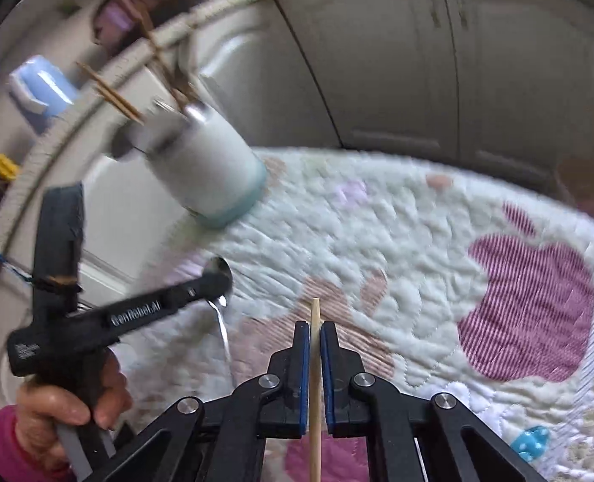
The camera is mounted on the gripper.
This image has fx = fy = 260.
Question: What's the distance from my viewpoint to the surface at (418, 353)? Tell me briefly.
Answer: Around 146 mm.

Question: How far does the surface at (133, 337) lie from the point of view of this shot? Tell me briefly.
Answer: Roughly 262 mm from the viewpoint.

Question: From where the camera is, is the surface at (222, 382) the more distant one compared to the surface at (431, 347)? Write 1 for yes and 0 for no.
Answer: 1

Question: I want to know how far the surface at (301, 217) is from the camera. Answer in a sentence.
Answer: Its depth is about 246 mm.

